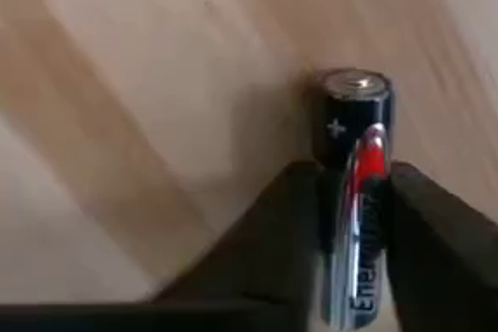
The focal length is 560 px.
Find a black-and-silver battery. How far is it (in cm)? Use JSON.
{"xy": [353, 109], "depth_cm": 8.6}
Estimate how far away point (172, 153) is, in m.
0.097
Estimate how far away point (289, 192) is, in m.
0.088
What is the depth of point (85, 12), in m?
0.085
